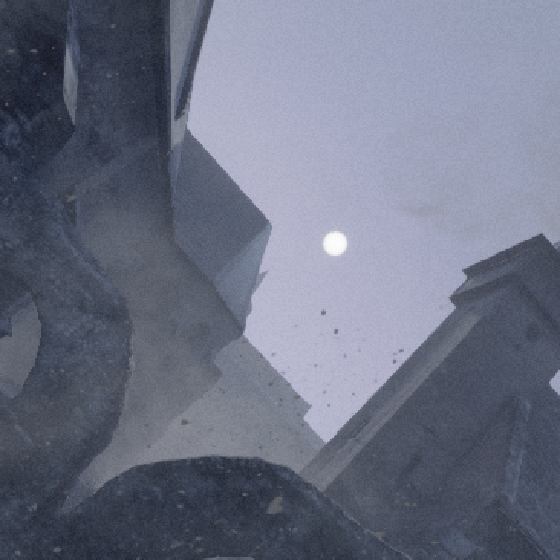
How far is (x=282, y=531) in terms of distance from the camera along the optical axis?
6.56m

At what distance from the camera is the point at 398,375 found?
16.6 meters

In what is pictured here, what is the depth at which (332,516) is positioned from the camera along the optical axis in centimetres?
677

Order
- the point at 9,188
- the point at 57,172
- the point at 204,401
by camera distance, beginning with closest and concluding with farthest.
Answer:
1. the point at 9,188
2. the point at 57,172
3. the point at 204,401

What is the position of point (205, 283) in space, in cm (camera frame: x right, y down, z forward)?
(-287, 28, 1964)

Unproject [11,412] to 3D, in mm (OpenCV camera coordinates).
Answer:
(-4133, 2095, 7649)

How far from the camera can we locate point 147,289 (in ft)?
63.9

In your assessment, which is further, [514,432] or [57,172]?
[514,432]

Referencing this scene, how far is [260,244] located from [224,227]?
204 cm

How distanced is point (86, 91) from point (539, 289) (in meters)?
13.9

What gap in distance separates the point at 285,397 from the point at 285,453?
50.2ft

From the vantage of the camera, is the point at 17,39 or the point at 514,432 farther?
the point at 514,432

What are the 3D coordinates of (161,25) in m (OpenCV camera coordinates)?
(-1.74, -3.74, 7.90)

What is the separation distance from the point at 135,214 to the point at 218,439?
21.4m

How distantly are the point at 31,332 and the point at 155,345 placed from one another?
387cm

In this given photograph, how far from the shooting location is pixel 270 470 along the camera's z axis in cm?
686

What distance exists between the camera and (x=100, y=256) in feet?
51.4

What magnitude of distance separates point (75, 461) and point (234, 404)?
28966 millimetres

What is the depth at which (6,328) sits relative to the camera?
987cm

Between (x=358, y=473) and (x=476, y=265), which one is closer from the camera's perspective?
(x=358, y=473)

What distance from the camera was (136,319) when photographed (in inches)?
750

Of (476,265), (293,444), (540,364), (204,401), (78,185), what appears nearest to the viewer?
(78,185)

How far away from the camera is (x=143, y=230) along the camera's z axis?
16.6 m
